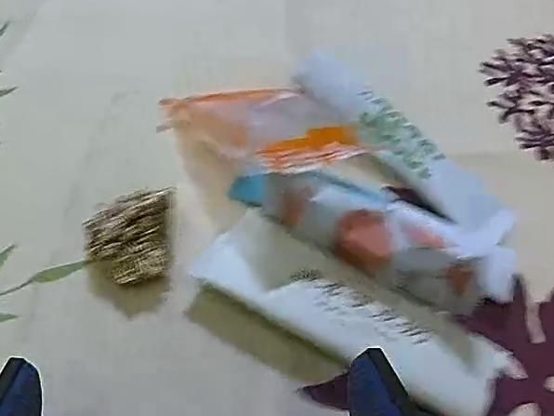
Input: If the small gold ball at pixel 131,236 tows the patterned wrapper at pixel 363,241 behind it, which way is the pair heading in the image, left or right?
1. left
2. right
Output: 1
Input: Would the NumPy slice img[:, img.shape[1] // 2:] include the patterned wrapper at pixel 363,241?
1. no
2. yes
Output: 2
Input: If the camera image were flipped horizontally, on which side of the small gold ball at pixel 131,236 would the white packet at pixel 336,326 appear, left or right?
1. left
2. right
Output: 1
Input: Which way should the camera pan to push the white tube at pixel 391,139 further from the centre of the view, right or left?
1. right
2. left
Output: 2
